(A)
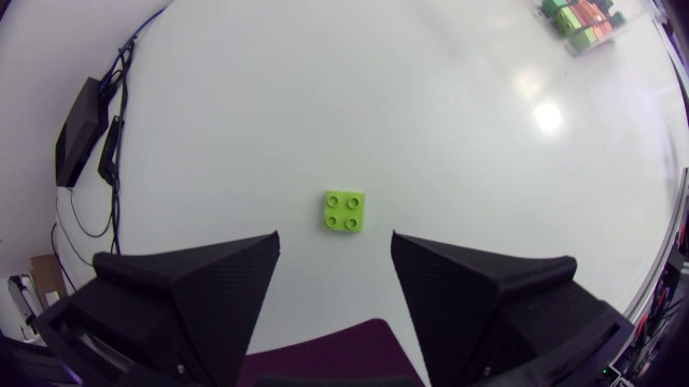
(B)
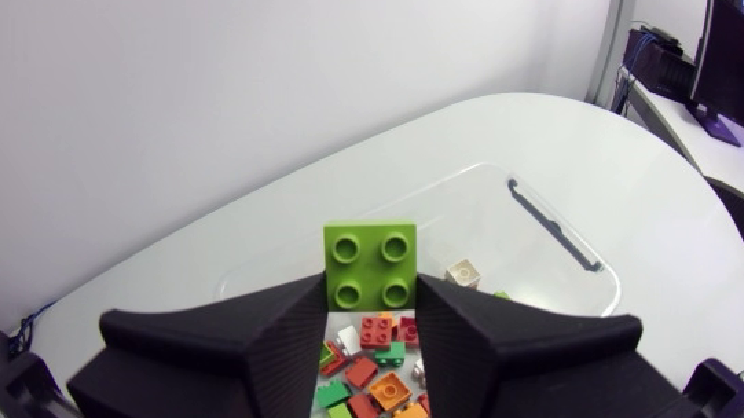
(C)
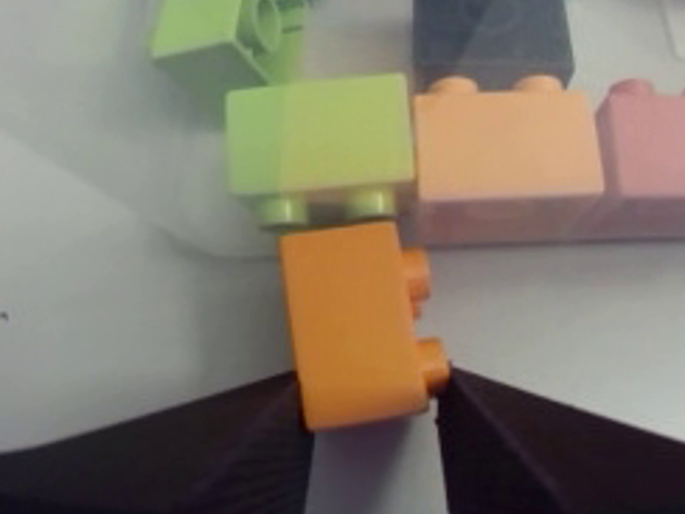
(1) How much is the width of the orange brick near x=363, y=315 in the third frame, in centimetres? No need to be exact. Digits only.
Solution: 2
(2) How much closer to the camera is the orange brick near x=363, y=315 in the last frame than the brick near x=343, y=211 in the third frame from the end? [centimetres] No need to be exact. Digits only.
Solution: 10
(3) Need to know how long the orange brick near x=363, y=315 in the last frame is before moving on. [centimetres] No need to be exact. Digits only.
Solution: 3
